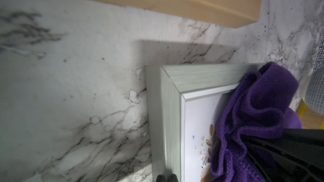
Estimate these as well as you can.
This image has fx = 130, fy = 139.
Query: What's the distance between the gripper's fingertips and the cloth located at (256,119)? Round it.
Result: Roughly 9 centimetres
